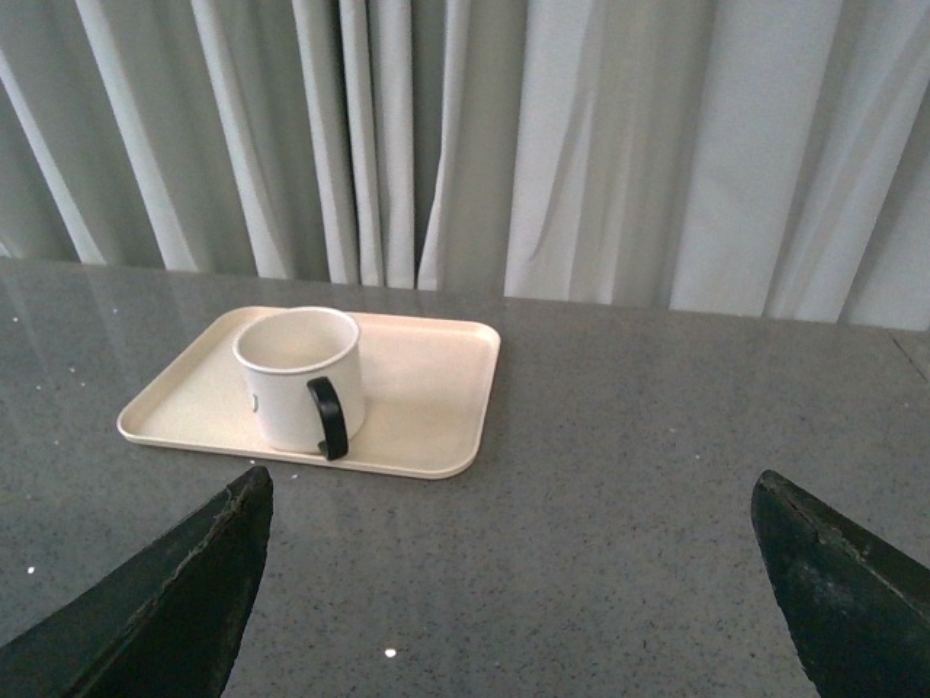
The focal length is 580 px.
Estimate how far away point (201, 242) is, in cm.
74.8
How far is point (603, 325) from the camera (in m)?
0.642
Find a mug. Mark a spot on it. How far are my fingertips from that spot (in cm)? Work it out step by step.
Where the fingertips would meet: pixel (510, 486), depth ~ 10.0 cm
Mug: pixel (298, 352), depth ~ 49.7 cm
Forward = object depth - fingertip depth = 49.7 - 10.0 = 39.7 cm
Right of the fingertips ~ -15.1 cm
Down from the fingertips ~ -2.5 cm
Total distance = sqrt(forward**2 + right**2 + down**2) = sqrt(39.7**2 + (-15.1)**2 + (-2.5)**2) = 42.5 cm
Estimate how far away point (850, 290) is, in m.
0.610
